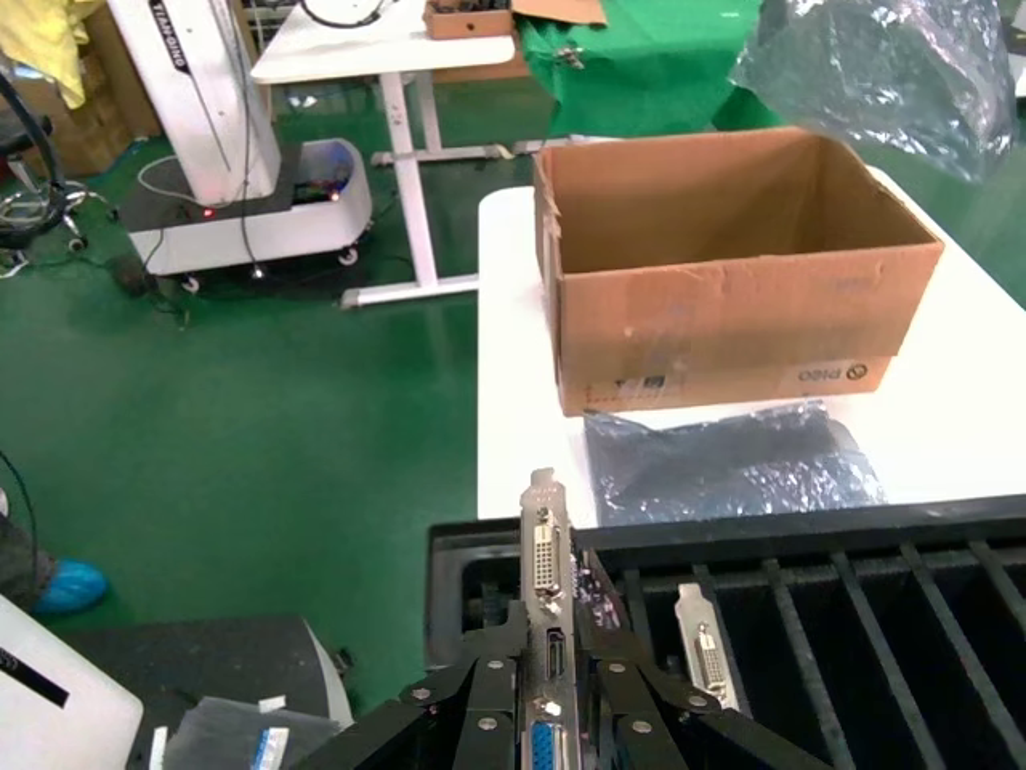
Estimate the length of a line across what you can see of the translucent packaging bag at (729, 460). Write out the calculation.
Actual span ≈ 22.4 cm
Edges: (592, 469), (861, 452)
Apparent span = √((861 - 592)² + (469 - 452)²) = 270 px
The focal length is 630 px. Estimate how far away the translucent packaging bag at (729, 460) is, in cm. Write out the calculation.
Distance = focal length × actual span / apparent span = 630 × 22.4 / 270 = 52.3 cm
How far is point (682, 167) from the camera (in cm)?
68.8
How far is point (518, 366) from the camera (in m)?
0.674
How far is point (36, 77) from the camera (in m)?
2.485
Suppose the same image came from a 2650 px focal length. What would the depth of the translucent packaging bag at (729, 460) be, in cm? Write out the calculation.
Distance = focal length × actual span / apparent span = 2650 × 22.4 / 270 = 219.9 cm
